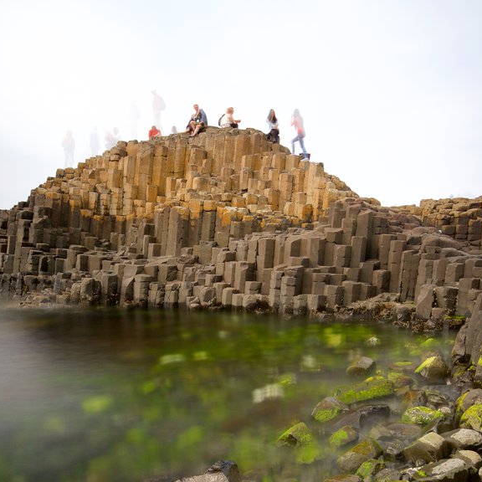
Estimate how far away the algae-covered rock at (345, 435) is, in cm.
613.7
